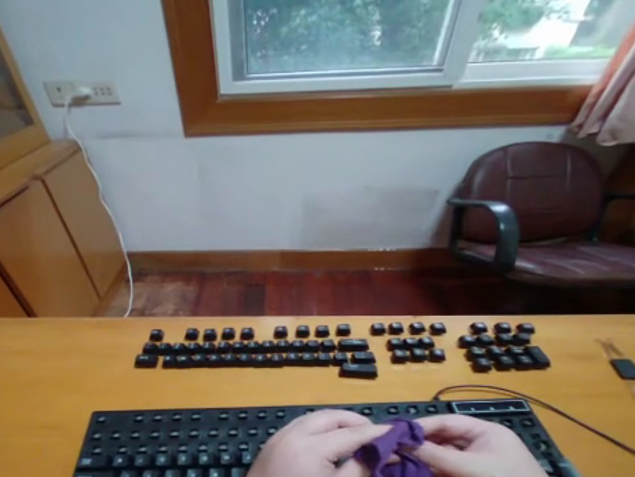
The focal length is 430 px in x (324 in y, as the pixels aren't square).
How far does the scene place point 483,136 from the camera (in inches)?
71.05

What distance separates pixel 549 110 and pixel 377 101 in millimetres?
546

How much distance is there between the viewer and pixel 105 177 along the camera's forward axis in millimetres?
1663

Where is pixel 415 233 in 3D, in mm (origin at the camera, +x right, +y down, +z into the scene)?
(383, -6, 1909)

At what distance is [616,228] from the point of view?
172.0cm

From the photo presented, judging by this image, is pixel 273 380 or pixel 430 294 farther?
pixel 430 294

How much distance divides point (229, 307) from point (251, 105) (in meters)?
0.938

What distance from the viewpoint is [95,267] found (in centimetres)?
153.0

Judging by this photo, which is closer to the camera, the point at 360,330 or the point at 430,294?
the point at 360,330

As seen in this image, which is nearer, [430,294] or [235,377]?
[235,377]

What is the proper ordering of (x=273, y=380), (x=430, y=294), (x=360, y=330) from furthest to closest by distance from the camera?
(x=430, y=294)
(x=360, y=330)
(x=273, y=380)

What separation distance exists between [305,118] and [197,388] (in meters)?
1.457

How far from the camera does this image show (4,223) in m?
1.019

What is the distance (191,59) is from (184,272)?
99.1 cm

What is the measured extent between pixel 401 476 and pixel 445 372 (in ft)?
0.778

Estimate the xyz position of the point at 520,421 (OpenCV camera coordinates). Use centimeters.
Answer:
(19.5, 23.2, 40.6)

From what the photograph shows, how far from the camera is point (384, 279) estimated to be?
1998mm

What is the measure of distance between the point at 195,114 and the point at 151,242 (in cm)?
64.7

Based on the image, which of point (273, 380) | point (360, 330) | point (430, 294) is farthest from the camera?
point (430, 294)

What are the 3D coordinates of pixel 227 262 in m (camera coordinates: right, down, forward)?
(-0.410, 0.142, 1.953)

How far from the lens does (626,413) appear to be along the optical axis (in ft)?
1.478

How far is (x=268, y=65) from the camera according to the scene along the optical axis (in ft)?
5.157

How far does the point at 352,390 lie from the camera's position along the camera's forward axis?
44.1 cm
